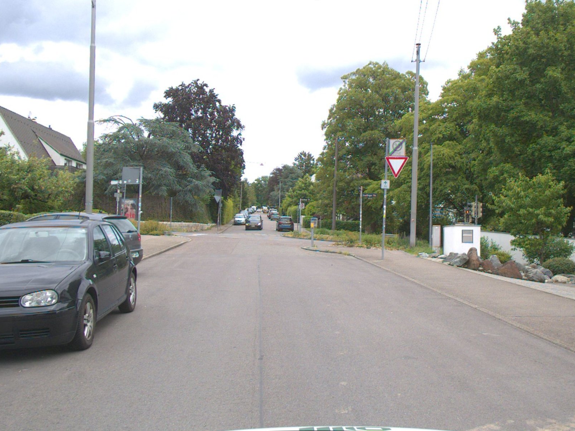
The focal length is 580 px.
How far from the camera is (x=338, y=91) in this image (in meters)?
57.9

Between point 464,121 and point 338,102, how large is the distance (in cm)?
1684

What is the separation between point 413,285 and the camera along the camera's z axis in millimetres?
13106

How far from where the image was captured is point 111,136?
51.9 metres

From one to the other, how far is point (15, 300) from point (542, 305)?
8295 millimetres

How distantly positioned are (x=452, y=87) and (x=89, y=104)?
32.3 m

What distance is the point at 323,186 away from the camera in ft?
196

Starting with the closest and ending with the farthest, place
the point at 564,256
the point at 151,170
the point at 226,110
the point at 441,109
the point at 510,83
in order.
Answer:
the point at 564,256, the point at 510,83, the point at 441,109, the point at 151,170, the point at 226,110

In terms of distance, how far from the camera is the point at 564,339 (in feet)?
23.9

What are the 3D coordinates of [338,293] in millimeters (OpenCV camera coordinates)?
(1006, 1464, 11410)

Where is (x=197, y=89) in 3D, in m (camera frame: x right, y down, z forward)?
(-11.48, -15.30, 74.41)

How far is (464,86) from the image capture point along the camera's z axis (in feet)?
150

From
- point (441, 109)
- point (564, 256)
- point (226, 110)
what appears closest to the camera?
point (564, 256)

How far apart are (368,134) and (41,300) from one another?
5053 centimetres

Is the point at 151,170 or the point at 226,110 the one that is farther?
the point at 226,110

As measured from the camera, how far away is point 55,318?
19.7 feet

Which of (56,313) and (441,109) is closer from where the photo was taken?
(56,313)

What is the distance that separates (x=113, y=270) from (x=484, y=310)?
5996mm

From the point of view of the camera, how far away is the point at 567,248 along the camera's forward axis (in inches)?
1027

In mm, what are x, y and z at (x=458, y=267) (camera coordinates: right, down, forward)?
(5290, 1541, 17746)

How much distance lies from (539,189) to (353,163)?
32171 mm

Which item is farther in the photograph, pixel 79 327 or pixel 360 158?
pixel 360 158

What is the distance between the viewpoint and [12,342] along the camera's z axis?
589cm
